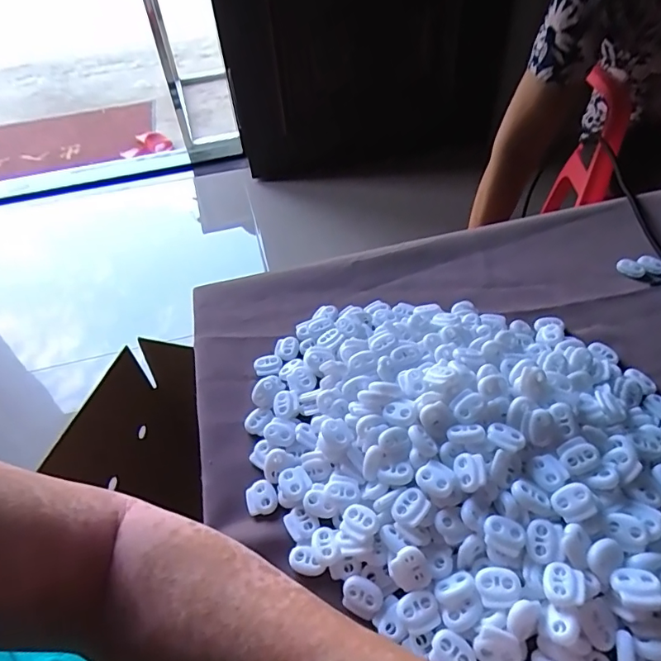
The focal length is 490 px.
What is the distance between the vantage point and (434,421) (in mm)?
300

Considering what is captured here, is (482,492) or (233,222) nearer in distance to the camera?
(482,492)

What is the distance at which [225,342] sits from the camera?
1.338 ft

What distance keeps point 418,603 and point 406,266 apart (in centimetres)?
27.9

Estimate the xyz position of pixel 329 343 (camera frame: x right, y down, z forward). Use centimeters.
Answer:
(-0.1, 1.0, 38.0)

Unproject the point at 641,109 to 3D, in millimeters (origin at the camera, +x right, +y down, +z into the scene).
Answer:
(467, -332, 728)

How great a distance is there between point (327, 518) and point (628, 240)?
0.37m

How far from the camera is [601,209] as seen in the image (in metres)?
0.48

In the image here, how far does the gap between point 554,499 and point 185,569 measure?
0.649 feet

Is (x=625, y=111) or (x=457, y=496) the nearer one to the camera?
(x=457, y=496)

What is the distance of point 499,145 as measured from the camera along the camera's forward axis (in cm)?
74.4

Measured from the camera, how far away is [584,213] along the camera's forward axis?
0.48m

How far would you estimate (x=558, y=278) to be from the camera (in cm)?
42.2

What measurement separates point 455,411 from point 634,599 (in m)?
0.12

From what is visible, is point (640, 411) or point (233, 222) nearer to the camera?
point (640, 411)

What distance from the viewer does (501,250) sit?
0.45 metres

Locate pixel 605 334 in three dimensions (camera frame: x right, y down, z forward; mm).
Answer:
(214, 3, 379)

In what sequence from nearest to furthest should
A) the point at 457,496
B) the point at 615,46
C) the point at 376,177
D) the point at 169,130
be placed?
1. the point at 457,496
2. the point at 615,46
3. the point at 376,177
4. the point at 169,130

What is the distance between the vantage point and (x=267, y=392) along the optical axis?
35.6 centimetres

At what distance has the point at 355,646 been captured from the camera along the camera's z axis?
204mm

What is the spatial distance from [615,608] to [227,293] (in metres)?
0.35

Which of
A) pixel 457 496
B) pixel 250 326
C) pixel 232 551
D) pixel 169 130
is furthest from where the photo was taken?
pixel 169 130

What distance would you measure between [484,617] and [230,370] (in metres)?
0.24
